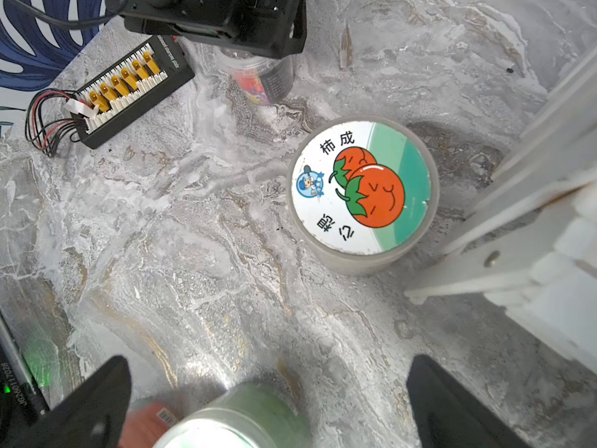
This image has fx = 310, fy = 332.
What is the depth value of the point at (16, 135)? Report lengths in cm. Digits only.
33.1

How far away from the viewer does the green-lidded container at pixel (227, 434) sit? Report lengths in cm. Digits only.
15.4

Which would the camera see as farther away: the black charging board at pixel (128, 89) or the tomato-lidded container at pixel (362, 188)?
black charging board

